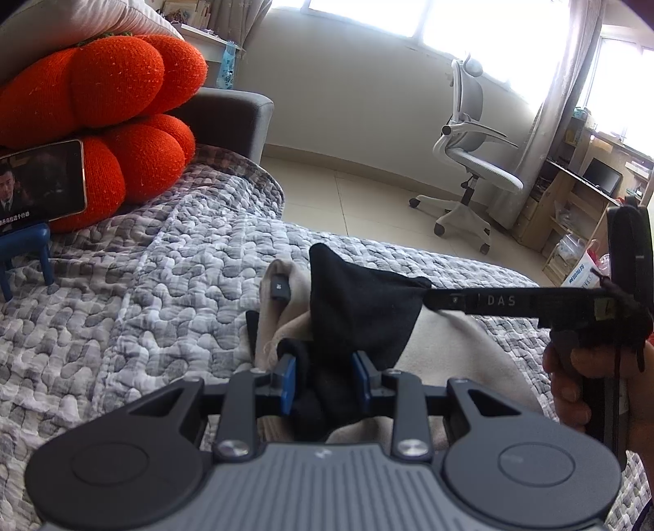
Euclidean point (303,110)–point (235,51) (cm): 63.9
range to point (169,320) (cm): 20.8
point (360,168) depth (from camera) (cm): 201.2
